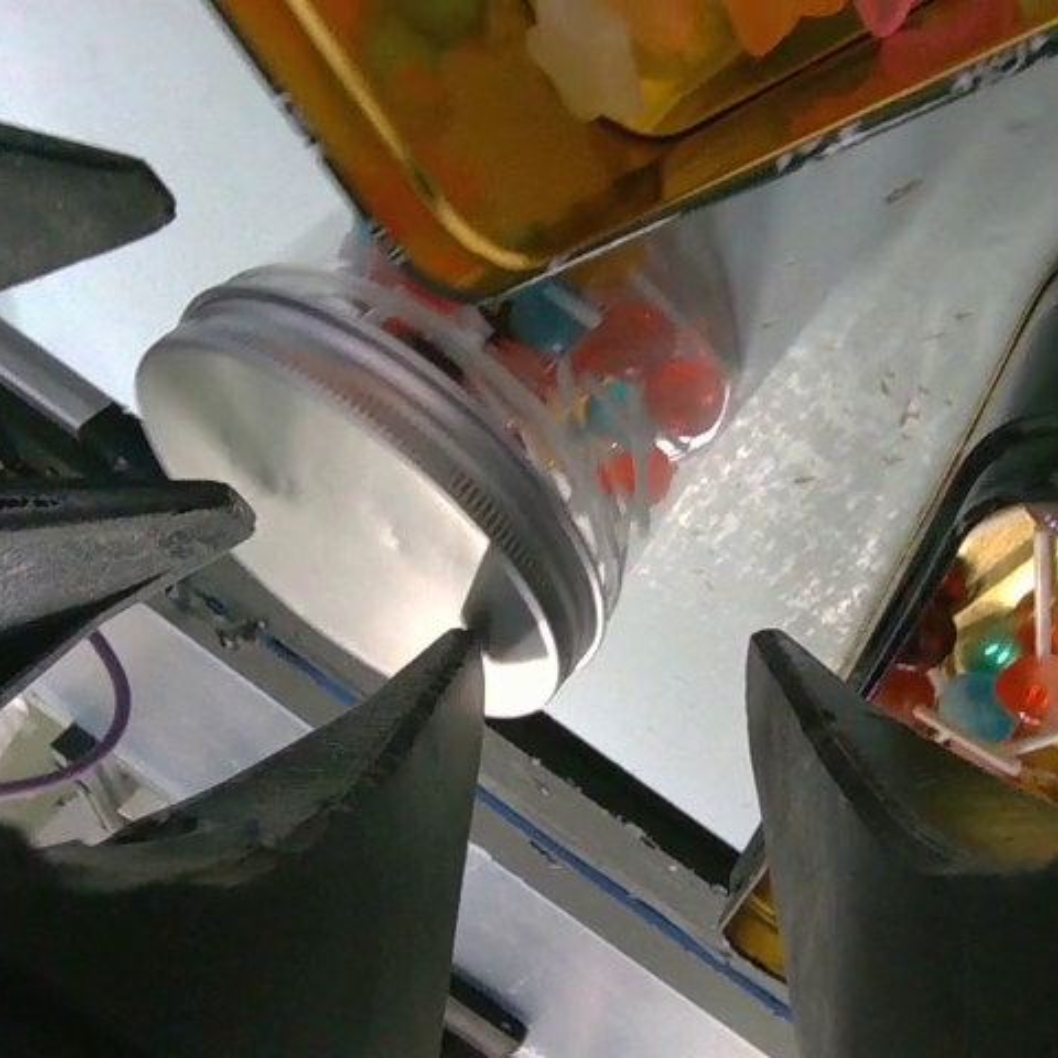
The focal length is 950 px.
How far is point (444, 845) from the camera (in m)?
0.112
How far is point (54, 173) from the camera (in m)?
0.164
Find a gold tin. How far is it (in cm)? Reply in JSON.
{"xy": [501, 188], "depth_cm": 12.9}
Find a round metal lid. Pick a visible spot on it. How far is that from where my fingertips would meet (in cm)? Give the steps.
Where the fingertips would meet: pixel (611, 645), depth ≈ 14.9 cm
Round metal lid: pixel (417, 541), depth ≈ 13.5 cm
Forward = object depth - fingertip depth = 13.5 - 14.9 = -1.4 cm
Right of the fingertips ≈ -2.7 cm
Down from the fingertips ≈ -1.6 cm
Total distance = √(forward² + right² + down²) = √((-1.4)² + (-2.7)² + (-1.6)²) = 3.4 cm
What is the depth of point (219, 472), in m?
0.155
